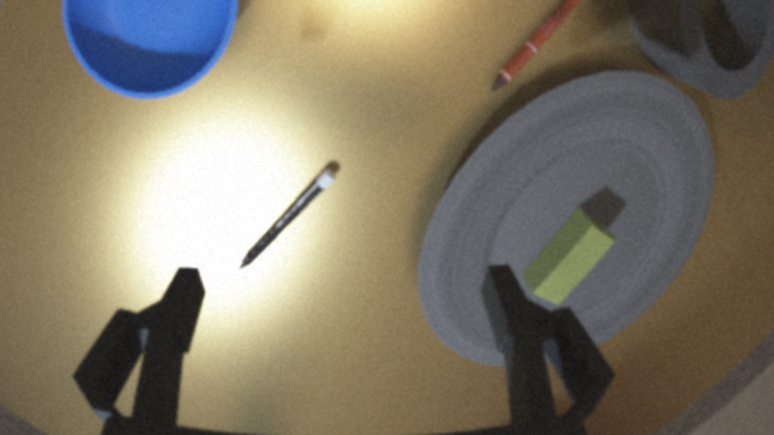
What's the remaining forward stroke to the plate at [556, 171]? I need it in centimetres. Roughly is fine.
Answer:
10 cm.
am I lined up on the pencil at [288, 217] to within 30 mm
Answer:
No.
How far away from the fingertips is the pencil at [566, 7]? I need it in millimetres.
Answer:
182 mm.
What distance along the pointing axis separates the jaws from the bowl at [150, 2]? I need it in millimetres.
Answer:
102 mm.
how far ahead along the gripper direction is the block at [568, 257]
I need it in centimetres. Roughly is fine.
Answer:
7 cm.
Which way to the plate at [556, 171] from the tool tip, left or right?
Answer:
Right.
